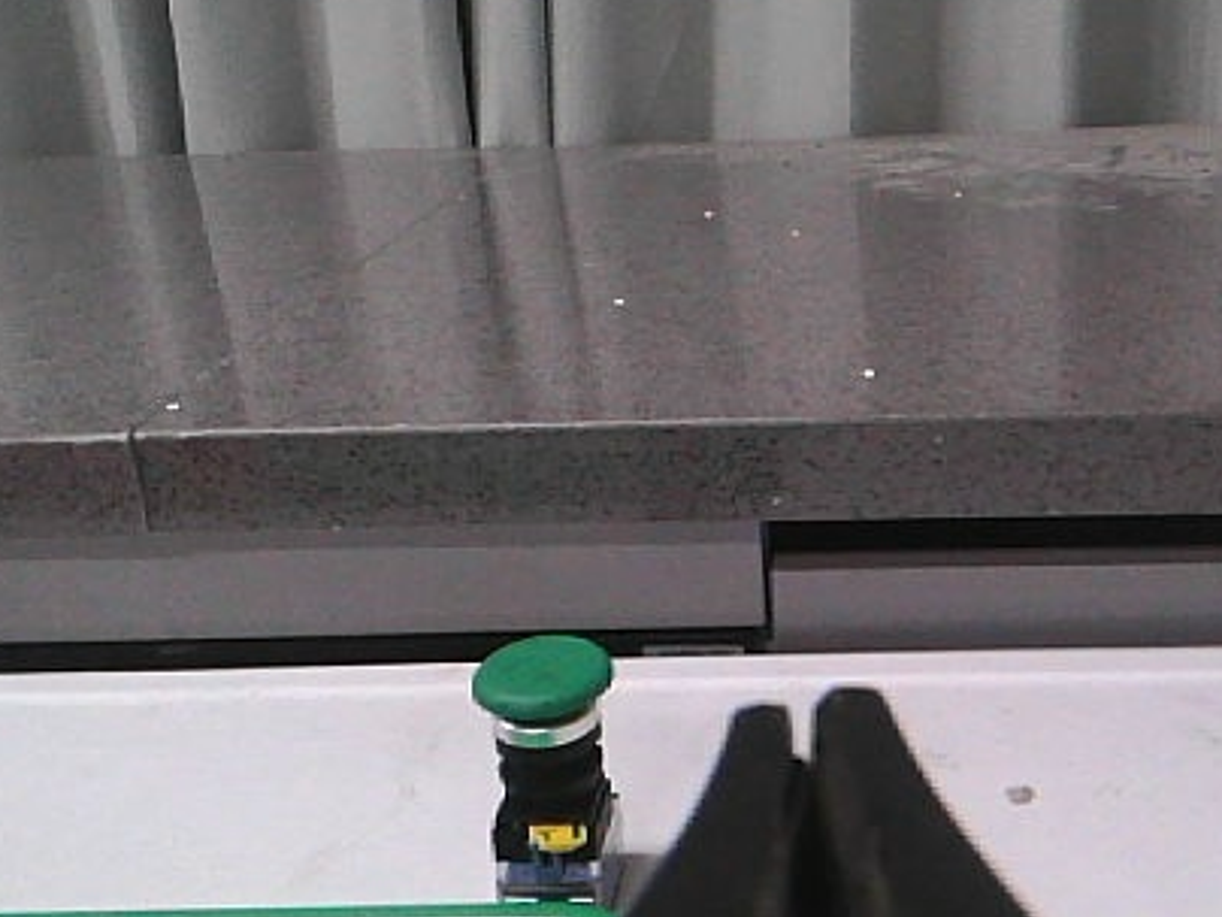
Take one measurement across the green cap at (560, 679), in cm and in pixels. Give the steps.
Actual span ≈ 3.8 cm
Opposite edges: (473, 679), (609, 679)
Span in the image = 609 - 473 = 136 px
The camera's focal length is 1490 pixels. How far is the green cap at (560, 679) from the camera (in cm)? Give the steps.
Depth = focal length × actual span / span in the image = 1490 × 3.8 / 136 = 41.6 cm
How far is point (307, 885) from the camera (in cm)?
45.1
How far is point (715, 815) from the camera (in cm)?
9.3
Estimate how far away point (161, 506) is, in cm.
54.6
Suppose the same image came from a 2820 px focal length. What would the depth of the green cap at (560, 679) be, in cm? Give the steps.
Depth = focal length × actual span / span in the image = 2820 × 3.8 / 136 = 78.8 cm
